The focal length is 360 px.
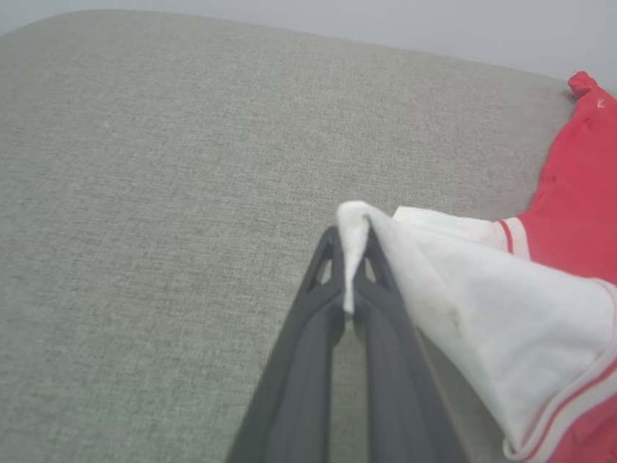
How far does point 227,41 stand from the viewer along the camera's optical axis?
13.65 inches

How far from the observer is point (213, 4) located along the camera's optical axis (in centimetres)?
55.4

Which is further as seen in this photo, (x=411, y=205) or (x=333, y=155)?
(x=333, y=155)

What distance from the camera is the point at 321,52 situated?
34.1 cm

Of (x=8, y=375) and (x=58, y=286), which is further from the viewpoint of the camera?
(x=58, y=286)

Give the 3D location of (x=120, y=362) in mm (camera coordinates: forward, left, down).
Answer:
(148, 71, 50)

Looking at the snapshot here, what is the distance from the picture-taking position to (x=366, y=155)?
0.225m

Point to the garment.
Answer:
[519, 305]

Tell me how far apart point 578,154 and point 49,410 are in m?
0.333

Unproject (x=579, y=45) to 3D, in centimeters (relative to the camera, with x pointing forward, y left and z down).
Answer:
(48.2, -42.8, -29.6)

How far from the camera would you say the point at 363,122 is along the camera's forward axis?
0.251m

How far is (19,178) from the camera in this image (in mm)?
205

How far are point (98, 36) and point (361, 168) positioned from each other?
29.6cm

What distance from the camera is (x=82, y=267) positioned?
6.73 inches

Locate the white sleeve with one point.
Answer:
(480, 302)

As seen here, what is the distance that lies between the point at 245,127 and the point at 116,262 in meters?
0.114

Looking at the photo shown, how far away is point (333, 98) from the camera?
274mm

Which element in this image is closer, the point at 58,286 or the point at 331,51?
the point at 58,286

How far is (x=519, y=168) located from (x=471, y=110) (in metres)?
0.077
